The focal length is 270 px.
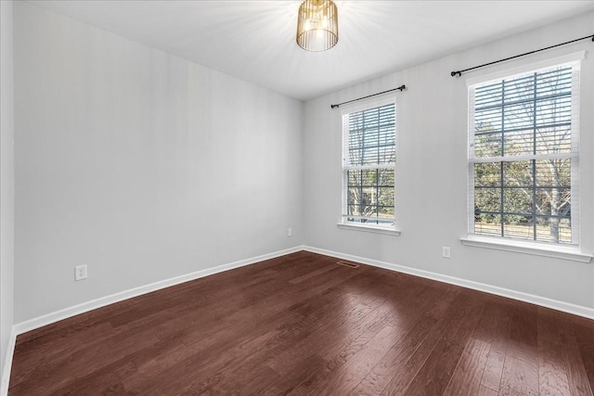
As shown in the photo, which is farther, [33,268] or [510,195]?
[510,195]

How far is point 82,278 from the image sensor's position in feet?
7.80

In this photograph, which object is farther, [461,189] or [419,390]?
[461,189]

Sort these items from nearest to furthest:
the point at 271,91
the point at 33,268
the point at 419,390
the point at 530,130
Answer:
the point at 419,390, the point at 33,268, the point at 530,130, the point at 271,91

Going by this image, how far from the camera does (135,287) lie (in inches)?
107

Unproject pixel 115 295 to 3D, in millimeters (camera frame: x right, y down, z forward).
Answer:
(-1755, 942, 2570)

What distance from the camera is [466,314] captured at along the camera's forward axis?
7.52 feet

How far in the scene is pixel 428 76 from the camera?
10.4 feet

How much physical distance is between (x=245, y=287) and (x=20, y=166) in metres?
2.19

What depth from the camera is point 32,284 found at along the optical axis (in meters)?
2.14

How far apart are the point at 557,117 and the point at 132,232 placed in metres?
4.21

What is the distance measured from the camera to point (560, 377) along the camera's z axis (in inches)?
60.7

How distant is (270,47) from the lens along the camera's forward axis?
281 cm

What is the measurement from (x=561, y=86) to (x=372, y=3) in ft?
6.26

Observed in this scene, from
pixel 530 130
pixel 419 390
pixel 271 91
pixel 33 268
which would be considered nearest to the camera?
pixel 419 390

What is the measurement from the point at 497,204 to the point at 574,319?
1.12 meters

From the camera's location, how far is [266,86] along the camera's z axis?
394 cm

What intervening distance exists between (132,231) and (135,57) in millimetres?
1768

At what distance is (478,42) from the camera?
272cm

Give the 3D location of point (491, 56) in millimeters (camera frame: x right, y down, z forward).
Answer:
(1996, -1458, 2729)

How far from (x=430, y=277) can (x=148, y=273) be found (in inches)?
126

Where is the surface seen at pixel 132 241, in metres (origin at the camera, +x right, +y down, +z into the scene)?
(-1.67, 0.44, 2.70)
